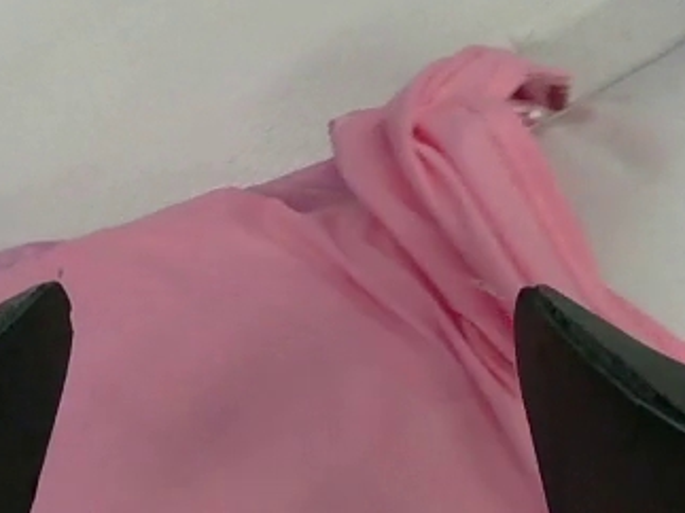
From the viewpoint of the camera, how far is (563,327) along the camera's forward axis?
0.125m

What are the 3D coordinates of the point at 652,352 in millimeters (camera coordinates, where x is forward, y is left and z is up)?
(111, -40, -12)

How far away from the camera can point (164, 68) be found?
1.416 ft

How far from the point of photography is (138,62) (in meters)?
0.431

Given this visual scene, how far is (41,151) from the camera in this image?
42.3cm

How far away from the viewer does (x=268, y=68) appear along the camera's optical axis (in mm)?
436

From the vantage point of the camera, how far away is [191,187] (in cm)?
42.8

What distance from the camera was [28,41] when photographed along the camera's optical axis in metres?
0.427

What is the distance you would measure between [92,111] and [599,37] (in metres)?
0.276

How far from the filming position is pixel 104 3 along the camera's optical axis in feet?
1.417

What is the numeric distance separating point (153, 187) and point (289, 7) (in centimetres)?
12.0

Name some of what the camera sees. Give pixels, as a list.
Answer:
- pink fabric [266,473]

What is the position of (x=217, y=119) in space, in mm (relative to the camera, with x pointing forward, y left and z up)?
(432, 66, 72)
